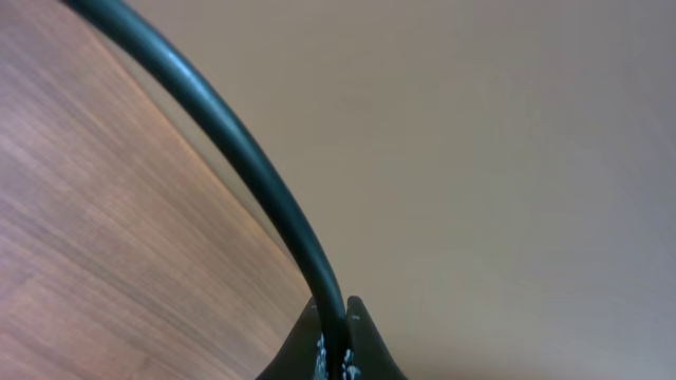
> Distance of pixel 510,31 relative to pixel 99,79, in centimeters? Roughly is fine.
They're about 53 cm apart.
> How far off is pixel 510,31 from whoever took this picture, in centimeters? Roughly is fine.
Depth: 35 cm.
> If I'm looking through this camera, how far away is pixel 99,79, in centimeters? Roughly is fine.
It's 48 cm away.
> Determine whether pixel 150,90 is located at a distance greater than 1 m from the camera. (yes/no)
No.
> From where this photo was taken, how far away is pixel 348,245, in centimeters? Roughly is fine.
About 63 cm.
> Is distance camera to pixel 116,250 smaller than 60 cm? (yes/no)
Yes.
